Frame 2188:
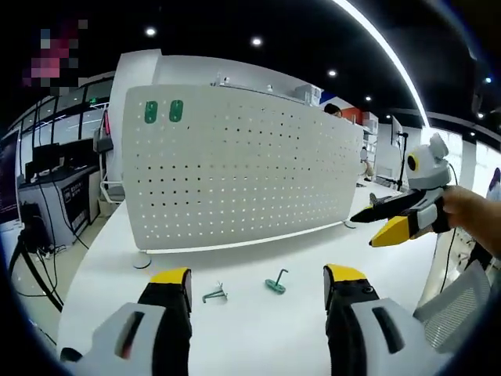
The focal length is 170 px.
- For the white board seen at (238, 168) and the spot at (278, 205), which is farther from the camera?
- The spot at (278, 205)
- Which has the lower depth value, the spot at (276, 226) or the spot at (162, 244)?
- The spot at (162, 244)
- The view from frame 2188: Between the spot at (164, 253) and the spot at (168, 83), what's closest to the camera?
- The spot at (164, 253)
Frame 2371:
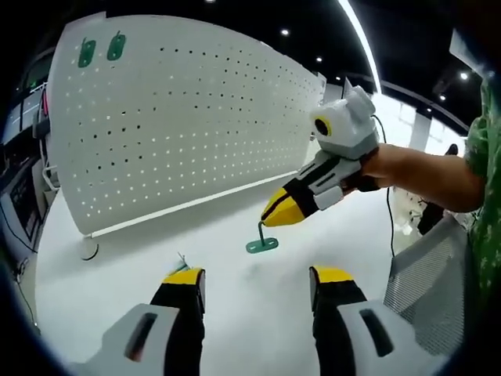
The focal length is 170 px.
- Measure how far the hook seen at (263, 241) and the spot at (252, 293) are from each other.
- 3.0 inches
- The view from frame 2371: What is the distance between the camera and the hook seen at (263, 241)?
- 8.4 inches
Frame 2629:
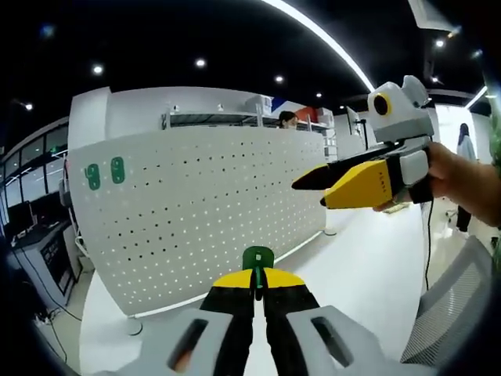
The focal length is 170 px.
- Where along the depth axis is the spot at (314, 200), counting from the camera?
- 21.0 inches
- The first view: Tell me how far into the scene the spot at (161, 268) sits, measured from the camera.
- 11.2 inches
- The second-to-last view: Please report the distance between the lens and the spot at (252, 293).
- 7.7 inches
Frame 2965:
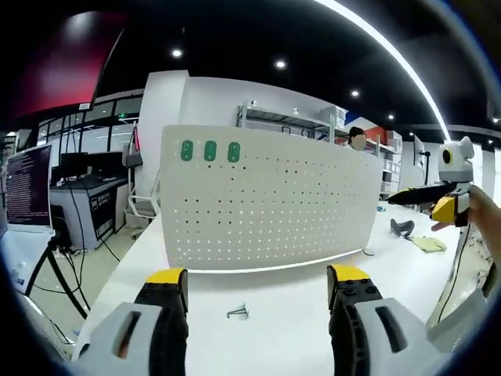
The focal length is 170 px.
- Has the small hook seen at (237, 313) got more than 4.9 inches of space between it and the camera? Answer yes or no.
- Yes
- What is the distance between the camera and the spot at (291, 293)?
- 13.4 inches
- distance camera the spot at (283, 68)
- 91.5 inches
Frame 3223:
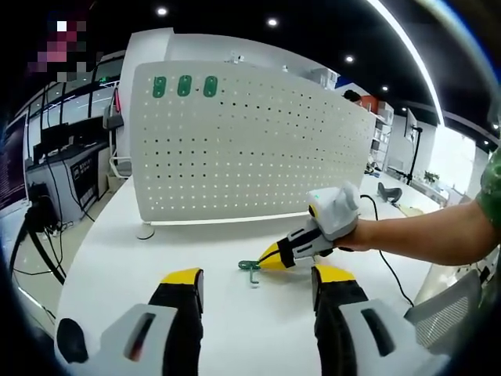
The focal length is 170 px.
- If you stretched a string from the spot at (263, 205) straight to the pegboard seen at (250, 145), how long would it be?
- 6.4 inches
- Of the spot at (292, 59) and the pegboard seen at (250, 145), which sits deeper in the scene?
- The spot at (292, 59)
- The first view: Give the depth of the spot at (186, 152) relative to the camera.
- 11.7 inches
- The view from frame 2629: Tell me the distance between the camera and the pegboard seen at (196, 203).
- 11.9 inches
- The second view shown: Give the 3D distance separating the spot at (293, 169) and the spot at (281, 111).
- 9.4 inches
